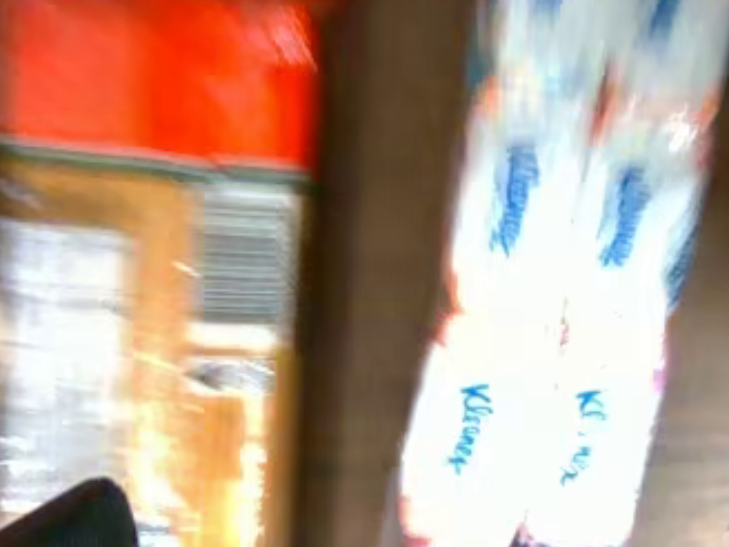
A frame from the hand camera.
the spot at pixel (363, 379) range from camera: 24 cm
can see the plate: No
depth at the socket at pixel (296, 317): Socket not found
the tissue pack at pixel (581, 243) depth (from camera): 15 cm
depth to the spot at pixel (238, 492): 21 cm
